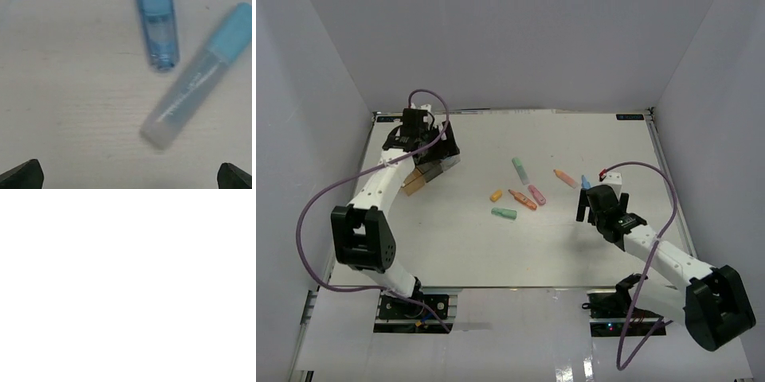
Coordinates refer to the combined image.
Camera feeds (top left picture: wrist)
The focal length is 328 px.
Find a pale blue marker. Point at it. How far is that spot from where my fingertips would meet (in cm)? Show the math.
Where the fingertips would meet: at (129, 171), depth: about 14.9 cm
Pale blue marker: at (203, 75), depth: about 23.2 cm
Forward = object depth - fingertip depth = 23.2 - 14.9 = 8.3 cm
Right of the fingertips: about 4.9 cm
Down from the fingertips: about -5.8 cm
Distance = sqrt(forward^2 + right^2 + down^2) = sqrt(8.3^2 + 4.9^2 + (-5.8)^2) = 11.2 cm
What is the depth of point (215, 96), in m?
0.240
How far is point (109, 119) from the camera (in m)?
0.233
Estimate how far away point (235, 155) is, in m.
0.237
